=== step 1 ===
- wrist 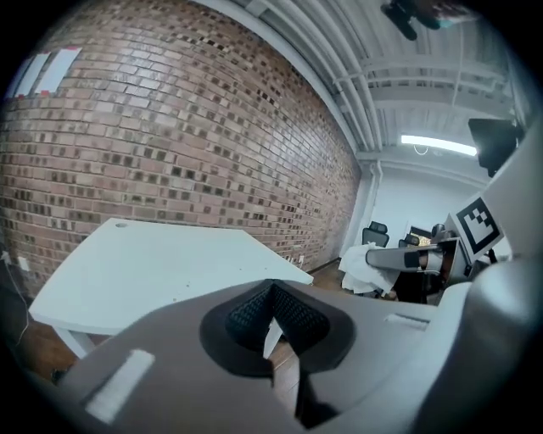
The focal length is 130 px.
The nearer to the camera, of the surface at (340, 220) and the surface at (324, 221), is the surface at (324, 221).
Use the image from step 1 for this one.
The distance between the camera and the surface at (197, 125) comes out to 56cm.
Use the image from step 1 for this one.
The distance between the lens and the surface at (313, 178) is 137cm.
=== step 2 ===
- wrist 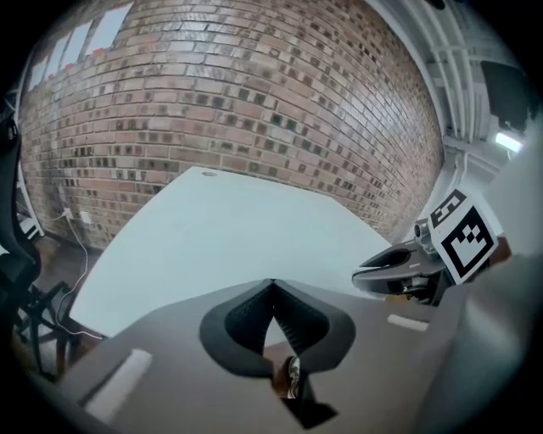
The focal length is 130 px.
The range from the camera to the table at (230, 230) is 22cm.
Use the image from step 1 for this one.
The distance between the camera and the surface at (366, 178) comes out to 279cm.
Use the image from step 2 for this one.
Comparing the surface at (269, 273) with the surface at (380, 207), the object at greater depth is the surface at (380, 207).
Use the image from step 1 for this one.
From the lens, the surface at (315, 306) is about 6cm away.
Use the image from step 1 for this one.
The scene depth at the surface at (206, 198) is 71cm.
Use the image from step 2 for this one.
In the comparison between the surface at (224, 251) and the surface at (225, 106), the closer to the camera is the surface at (224, 251).
